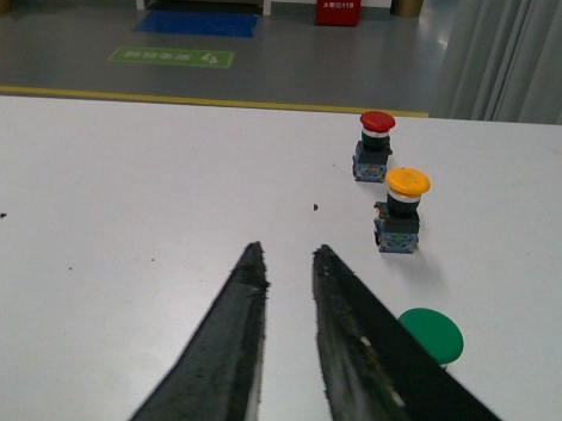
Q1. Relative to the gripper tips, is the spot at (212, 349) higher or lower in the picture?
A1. lower

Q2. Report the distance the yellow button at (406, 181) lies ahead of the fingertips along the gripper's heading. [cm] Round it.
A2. 26

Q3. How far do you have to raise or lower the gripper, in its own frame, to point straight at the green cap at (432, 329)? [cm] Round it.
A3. down by 16

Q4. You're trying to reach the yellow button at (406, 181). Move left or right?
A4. right

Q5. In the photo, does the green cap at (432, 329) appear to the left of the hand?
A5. no

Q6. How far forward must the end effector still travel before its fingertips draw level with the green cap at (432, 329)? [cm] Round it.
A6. 11

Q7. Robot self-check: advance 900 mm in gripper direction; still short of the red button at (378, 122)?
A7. no

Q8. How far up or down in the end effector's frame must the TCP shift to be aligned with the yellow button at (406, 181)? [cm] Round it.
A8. down by 15

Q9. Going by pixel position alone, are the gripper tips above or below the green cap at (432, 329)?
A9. above

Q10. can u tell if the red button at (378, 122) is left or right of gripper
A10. right

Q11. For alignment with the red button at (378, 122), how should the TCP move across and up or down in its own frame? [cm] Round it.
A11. right by 14 / down by 15

